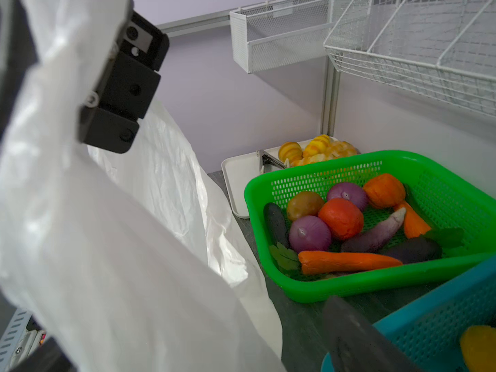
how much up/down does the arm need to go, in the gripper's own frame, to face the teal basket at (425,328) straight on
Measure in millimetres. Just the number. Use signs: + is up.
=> -178
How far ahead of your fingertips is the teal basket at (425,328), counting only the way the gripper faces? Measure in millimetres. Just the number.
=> 100
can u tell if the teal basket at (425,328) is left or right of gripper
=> right
